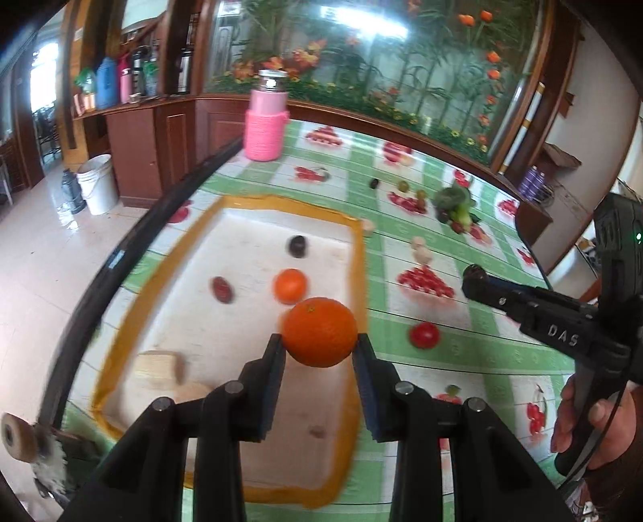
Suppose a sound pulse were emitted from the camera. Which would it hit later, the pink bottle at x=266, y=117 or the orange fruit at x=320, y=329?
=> The pink bottle
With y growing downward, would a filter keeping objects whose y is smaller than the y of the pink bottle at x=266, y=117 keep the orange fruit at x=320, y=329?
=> No
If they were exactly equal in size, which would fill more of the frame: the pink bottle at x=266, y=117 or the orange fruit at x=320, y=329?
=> The orange fruit
